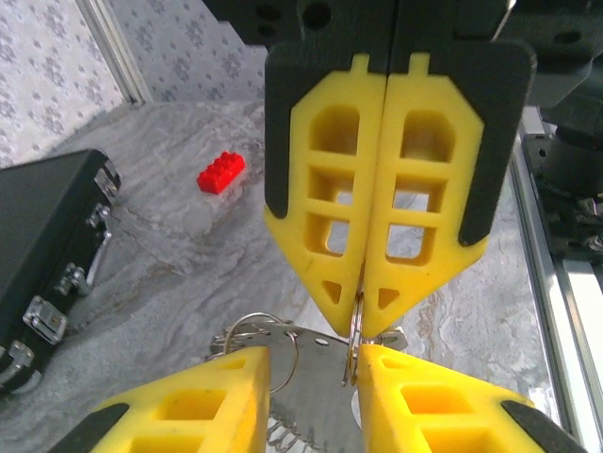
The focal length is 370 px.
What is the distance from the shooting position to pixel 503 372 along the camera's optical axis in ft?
0.867

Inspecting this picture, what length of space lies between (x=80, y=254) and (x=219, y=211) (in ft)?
0.502

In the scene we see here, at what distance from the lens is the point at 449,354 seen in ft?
0.918

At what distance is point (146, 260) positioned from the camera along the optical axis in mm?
405

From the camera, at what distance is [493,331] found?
0.287m

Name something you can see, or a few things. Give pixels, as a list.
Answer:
- keyring (355, 325)

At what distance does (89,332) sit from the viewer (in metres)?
0.345

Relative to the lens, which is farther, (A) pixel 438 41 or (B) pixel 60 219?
(B) pixel 60 219

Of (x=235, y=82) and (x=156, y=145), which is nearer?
(x=156, y=145)

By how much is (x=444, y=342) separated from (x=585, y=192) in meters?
0.214

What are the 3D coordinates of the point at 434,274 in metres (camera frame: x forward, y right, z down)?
(0.084, 0.029, 0.011)

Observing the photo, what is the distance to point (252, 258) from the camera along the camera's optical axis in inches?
15.14

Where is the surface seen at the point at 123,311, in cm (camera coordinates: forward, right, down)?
(35.7, -17.7, 8.2)

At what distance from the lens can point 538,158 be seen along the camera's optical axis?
1.374 ft

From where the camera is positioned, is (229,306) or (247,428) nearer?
(247,428)

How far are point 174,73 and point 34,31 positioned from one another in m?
0.241

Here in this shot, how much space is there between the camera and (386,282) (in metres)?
0.087

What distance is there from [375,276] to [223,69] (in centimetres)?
75.3
